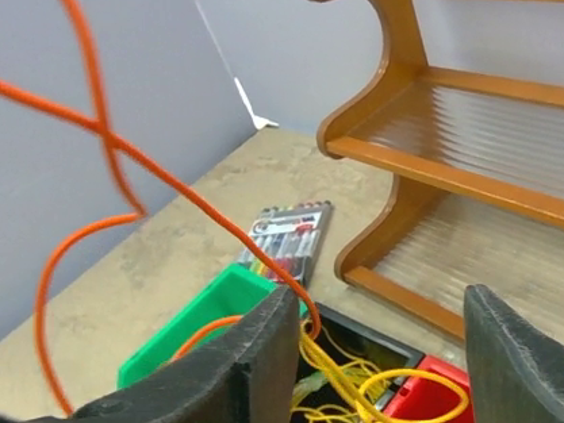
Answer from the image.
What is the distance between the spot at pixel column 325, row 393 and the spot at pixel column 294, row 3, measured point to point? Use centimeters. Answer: 48.9 centimeters
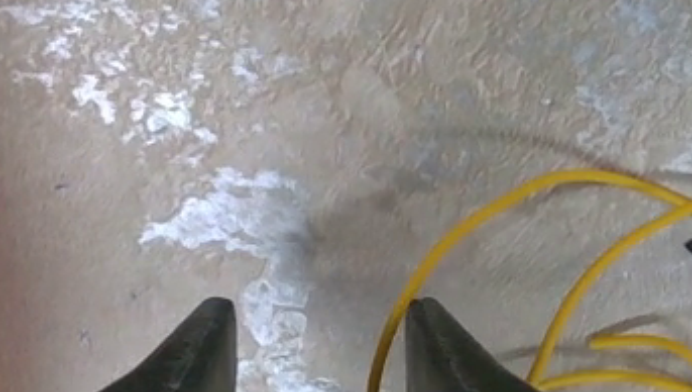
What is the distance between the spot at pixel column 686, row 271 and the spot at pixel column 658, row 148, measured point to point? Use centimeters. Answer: 2.3 centimeters
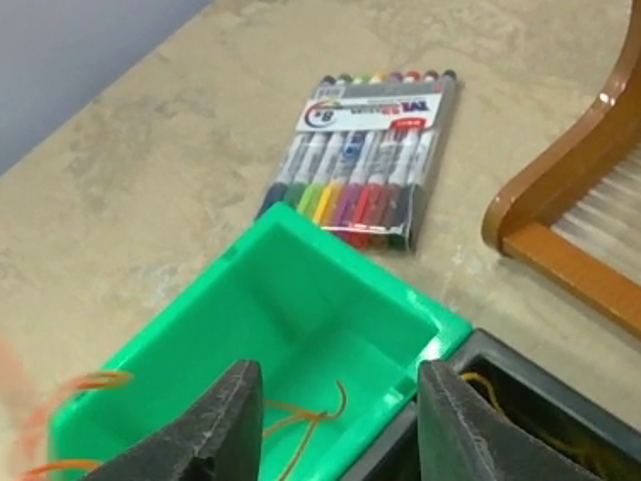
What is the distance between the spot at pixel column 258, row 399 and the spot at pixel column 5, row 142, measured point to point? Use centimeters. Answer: 57.0 centimeters
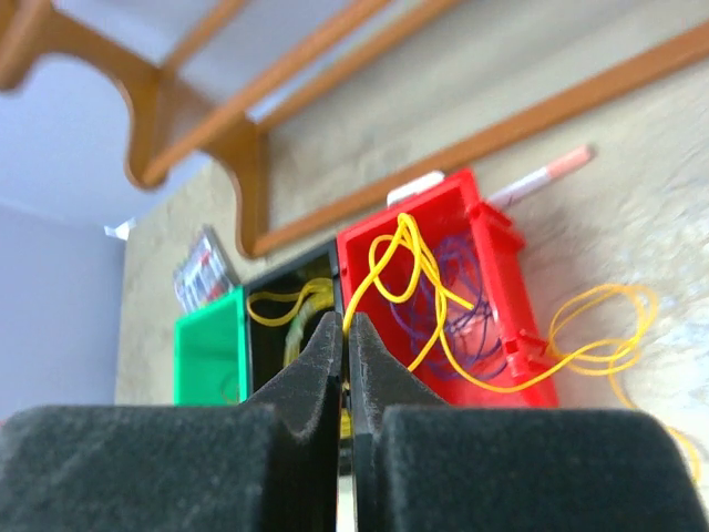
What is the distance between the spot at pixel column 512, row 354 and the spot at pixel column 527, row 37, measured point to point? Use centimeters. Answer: 28.4 centimeters
